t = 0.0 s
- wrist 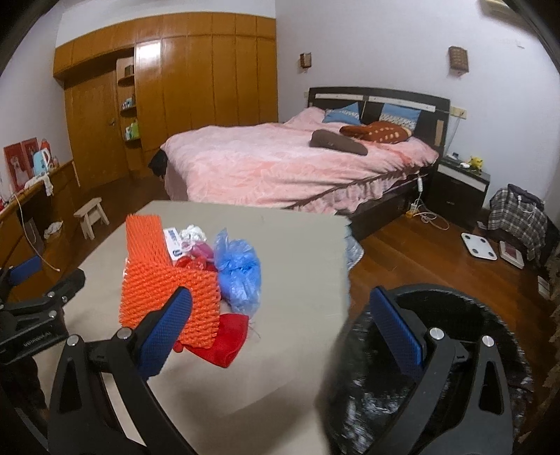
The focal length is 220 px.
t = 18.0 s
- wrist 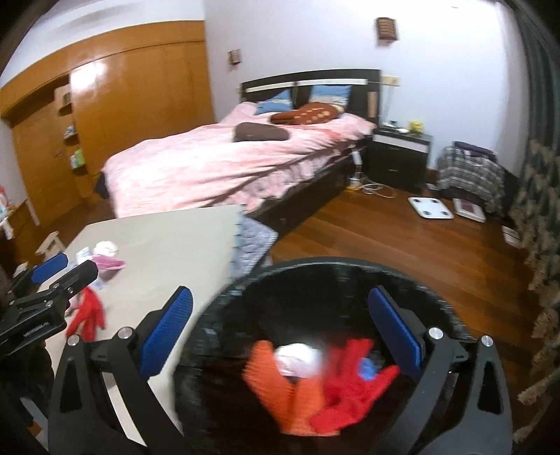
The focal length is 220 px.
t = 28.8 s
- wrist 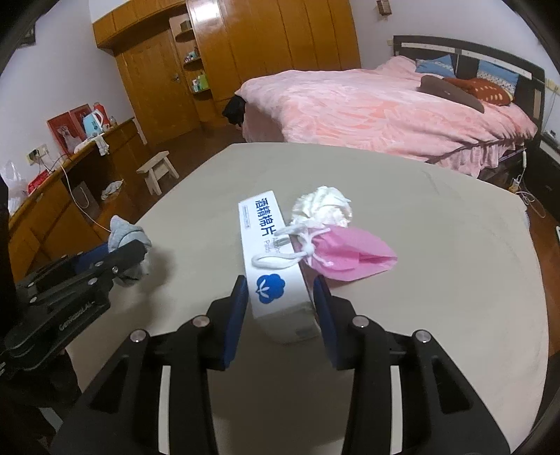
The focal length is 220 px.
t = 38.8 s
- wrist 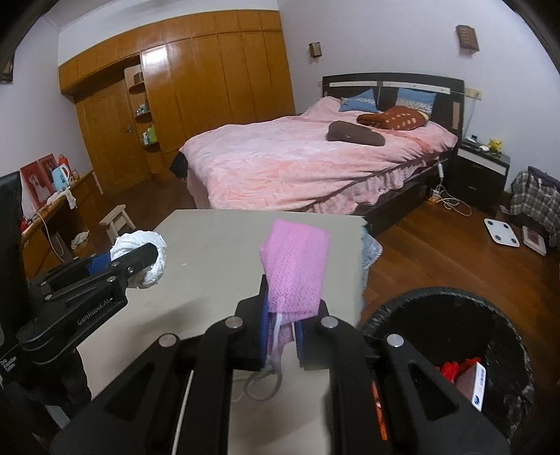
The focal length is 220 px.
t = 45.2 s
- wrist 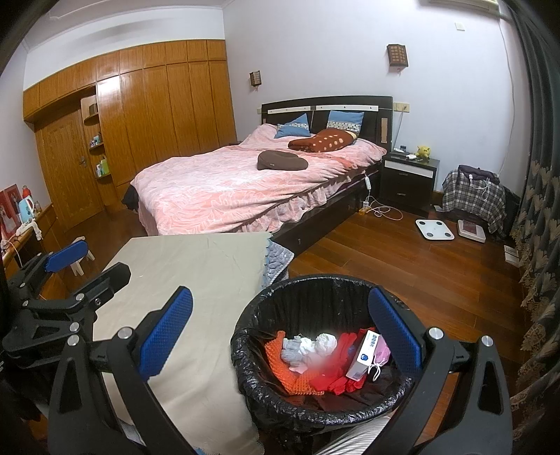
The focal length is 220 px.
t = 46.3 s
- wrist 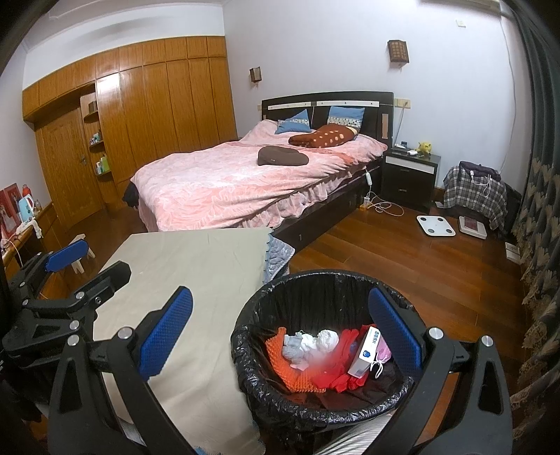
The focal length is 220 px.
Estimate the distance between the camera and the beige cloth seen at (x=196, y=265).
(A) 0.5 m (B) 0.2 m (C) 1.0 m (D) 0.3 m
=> (A)
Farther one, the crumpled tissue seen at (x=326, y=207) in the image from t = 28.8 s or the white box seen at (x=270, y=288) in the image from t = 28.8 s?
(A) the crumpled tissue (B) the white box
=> (A)
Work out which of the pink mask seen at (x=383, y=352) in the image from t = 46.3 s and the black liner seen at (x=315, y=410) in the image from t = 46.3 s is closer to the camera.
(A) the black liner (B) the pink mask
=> (A)
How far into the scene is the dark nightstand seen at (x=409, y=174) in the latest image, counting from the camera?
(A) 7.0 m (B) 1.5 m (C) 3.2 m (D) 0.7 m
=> (B)
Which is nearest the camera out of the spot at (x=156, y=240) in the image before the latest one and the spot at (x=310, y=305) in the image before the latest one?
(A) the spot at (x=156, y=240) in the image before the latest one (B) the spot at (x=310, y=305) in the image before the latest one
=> (B)
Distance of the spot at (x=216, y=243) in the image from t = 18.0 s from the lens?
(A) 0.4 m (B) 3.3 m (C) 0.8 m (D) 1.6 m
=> (A)
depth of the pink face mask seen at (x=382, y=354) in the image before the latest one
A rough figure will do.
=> 0.3 m.
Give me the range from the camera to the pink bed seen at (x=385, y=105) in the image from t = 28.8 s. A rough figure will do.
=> 0.5 m.
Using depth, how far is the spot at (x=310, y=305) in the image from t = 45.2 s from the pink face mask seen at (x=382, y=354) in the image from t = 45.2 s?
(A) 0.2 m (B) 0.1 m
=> (A)
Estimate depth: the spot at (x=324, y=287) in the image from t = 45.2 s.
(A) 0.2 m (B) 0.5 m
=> (B)
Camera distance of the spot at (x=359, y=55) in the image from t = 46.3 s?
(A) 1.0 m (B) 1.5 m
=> (B)
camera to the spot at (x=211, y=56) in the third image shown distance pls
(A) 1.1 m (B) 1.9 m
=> (B)
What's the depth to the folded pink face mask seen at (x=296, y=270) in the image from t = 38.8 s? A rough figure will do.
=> 0.1 m.
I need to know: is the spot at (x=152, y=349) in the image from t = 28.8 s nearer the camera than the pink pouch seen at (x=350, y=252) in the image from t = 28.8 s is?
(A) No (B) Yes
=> (B)
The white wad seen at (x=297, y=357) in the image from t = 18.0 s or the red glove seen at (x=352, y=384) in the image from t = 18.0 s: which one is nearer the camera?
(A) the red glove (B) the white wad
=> (A)
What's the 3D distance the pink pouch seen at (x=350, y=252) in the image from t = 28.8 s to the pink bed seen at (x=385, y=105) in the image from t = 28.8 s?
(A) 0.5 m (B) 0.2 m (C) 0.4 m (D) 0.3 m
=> (A)
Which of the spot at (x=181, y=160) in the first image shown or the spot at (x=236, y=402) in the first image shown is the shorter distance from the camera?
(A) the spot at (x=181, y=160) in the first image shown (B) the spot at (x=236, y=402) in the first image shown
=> (B)
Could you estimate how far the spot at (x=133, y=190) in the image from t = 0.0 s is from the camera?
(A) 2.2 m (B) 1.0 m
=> (A)
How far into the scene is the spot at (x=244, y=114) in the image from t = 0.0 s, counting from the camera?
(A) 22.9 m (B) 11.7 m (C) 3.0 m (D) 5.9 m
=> (C)
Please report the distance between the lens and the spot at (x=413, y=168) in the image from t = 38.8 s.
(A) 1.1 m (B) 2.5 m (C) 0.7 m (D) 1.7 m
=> (A)
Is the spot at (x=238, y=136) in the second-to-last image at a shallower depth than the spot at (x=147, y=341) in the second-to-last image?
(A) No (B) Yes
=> (A)
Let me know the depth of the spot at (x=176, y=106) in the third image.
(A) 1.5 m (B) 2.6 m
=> (B)
